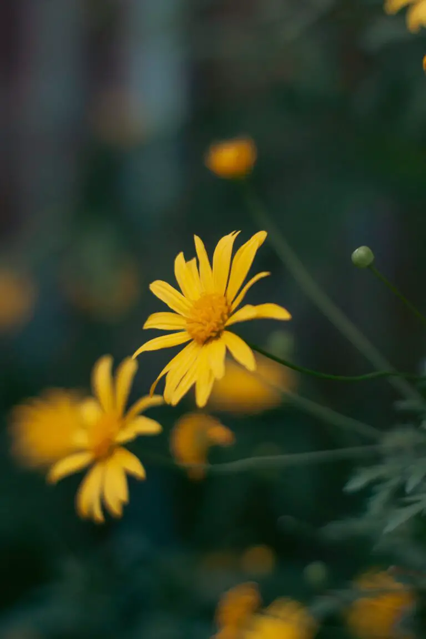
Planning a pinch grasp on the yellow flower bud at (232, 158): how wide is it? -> It's about 1.7 cm across.
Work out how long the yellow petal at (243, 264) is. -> Roughly 2.0 cm at its longest.
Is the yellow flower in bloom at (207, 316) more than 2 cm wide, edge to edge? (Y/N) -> Y
